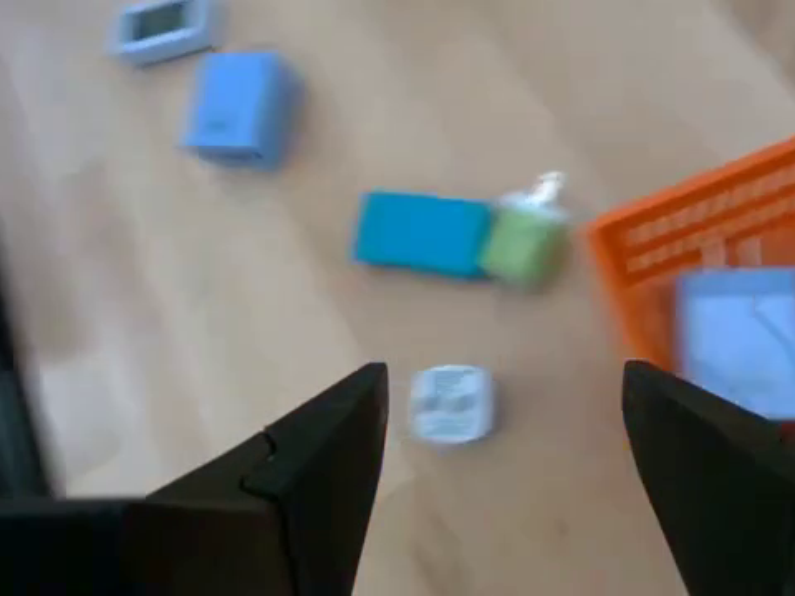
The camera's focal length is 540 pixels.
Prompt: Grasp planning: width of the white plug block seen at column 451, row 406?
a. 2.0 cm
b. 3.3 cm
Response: b

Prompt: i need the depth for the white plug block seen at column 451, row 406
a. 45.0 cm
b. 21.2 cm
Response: b

